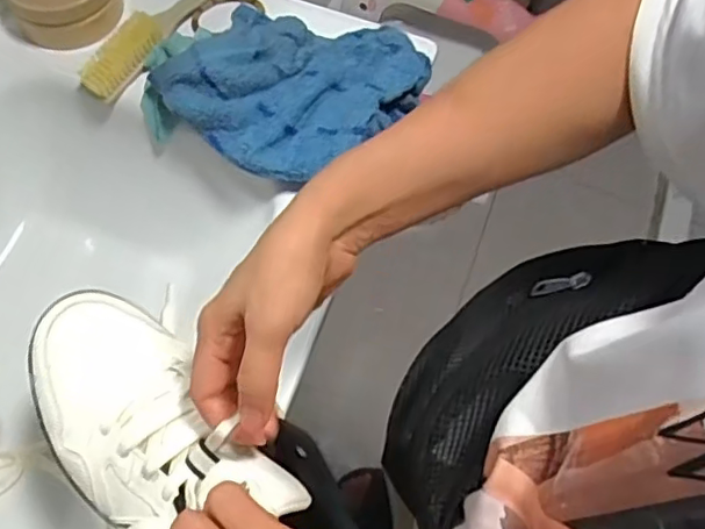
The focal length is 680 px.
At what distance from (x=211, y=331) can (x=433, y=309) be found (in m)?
1.084

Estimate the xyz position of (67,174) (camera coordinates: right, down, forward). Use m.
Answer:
(-0.277, -0.087, 0.628)

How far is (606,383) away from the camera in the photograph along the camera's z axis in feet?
1.051

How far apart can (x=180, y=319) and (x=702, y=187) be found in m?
0.436

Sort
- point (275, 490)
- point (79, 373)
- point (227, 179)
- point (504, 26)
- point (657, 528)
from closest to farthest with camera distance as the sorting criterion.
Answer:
point (657, 528)
point (275, 490)
point (79, 373)
point (227, 179)
point (504, 26)

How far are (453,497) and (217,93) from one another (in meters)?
0.366

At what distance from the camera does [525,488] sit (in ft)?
1.176

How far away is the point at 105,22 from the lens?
2.230ft

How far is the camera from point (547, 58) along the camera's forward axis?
13.31 inches

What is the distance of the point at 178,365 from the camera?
415 millimetres

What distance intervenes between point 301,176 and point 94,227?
23.5 cm

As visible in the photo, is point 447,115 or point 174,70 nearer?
point 447,115

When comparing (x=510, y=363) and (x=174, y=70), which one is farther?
(x=174, y=70)

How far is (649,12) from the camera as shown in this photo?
12.96 inches

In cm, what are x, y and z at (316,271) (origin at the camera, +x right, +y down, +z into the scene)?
(-1.9, 0.3, 33.4)

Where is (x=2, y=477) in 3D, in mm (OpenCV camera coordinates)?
(-301, 182, 557)

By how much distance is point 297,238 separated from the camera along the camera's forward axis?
0.326 metres

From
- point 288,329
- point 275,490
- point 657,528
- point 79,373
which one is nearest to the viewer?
point 657,528

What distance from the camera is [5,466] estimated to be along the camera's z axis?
563 mm

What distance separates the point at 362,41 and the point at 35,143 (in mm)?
319

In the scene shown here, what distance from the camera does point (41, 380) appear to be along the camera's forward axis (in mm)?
410

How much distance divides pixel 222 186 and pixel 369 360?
0.830 metres
